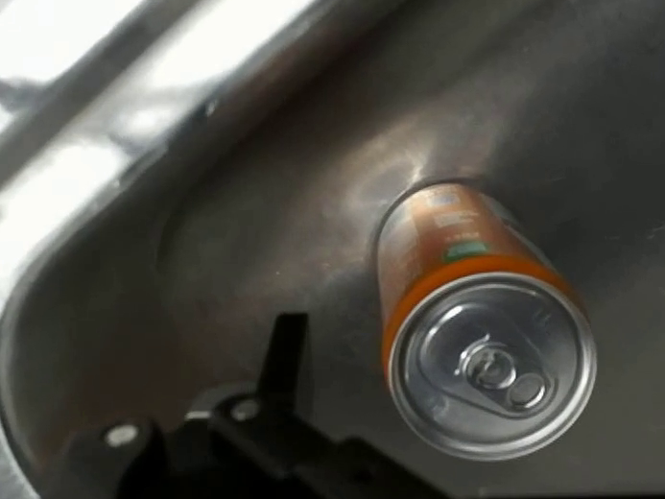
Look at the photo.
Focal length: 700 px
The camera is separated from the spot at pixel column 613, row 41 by 25.3 cm.
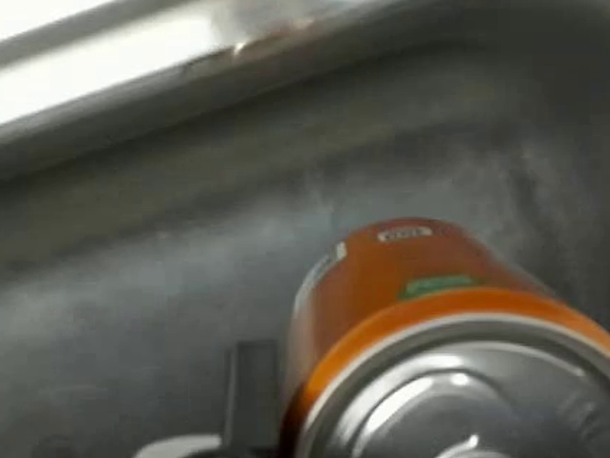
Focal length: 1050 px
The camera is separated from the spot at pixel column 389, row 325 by 14.9 cm.
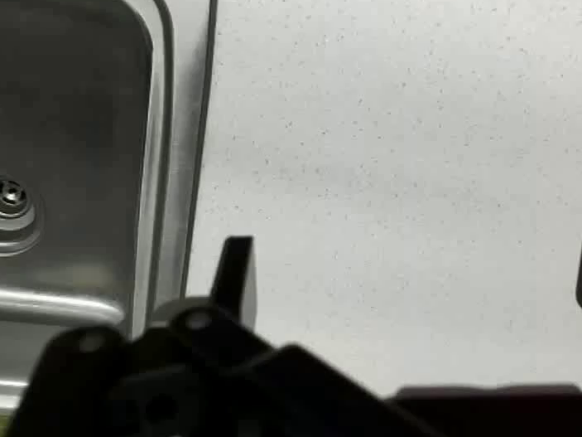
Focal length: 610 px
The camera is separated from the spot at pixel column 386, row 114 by 54.5 cm.
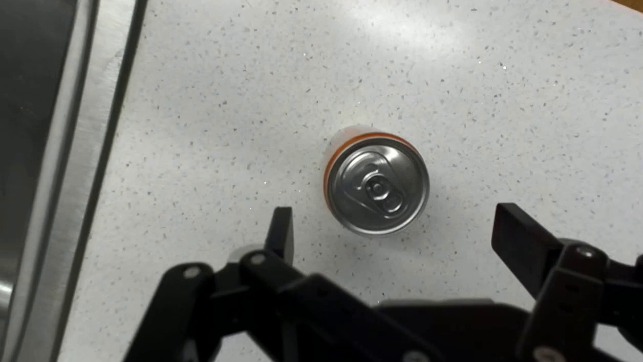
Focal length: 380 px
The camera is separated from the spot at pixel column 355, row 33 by 28.6 cm.
